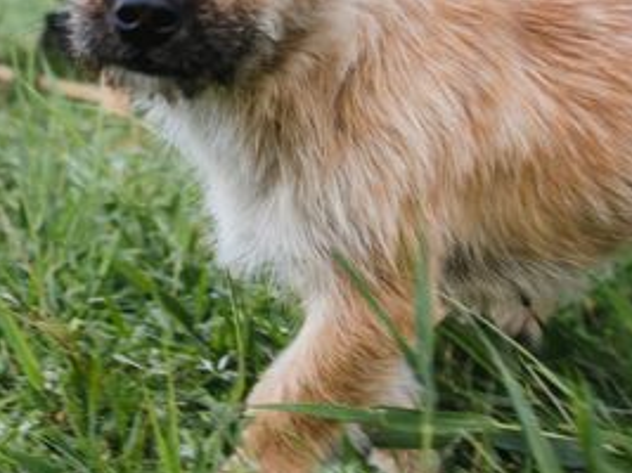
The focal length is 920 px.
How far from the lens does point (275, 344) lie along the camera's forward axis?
231 centimetres

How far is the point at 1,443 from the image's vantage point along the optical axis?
1751mm

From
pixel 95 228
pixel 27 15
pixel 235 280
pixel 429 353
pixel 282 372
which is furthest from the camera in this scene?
pixel 27 15

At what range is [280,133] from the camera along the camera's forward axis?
200 cm

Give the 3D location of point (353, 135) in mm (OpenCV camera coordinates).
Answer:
(81, -216, 1955)

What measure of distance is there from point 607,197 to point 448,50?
0.56 m

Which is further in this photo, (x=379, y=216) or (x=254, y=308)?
(x=254, y=308)

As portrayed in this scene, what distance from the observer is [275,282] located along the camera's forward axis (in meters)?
2.22

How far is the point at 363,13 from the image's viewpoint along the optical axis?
6.58 feet

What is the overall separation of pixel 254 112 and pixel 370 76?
0.87 feet

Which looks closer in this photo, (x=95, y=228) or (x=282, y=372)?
(x=282, y=372)

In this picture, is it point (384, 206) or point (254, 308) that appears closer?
point (384, 206)

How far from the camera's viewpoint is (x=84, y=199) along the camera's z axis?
262 centimetres

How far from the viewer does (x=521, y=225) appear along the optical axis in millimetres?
2208

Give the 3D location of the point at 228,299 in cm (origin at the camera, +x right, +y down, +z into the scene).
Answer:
(-22, 16, 236)

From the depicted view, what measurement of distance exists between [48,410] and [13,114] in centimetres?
263

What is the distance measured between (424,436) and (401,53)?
37.3 inches

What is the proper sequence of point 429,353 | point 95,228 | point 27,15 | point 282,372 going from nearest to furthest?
point 429,353
point 282,372
point 95,228
point 27,15

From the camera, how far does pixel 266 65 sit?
194 centimetres

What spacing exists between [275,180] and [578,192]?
2.46 ft

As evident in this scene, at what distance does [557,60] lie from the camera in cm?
226

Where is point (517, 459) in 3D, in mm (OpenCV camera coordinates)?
(378, 416, 1770)

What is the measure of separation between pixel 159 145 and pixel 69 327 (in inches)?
60.4
